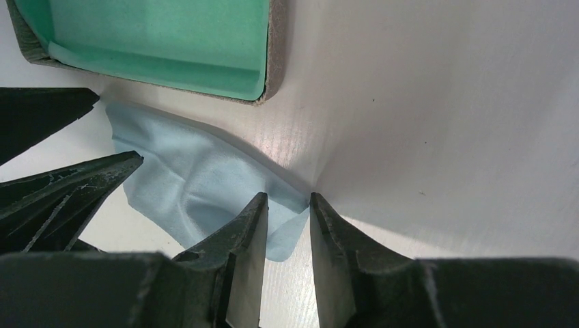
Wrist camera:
- estimated depth of pixel column 97, row 186 (inches): 6.2
- pixel column 46, row 290 vs pixel column 453, row 42 closest: pixel column 46, row 290
- estimated depth of pixel column 297, row 41 (inches): 4.9
- closer one (pixel column 510, row 141, pixel column 111, row 99): pixel column 510, row 141
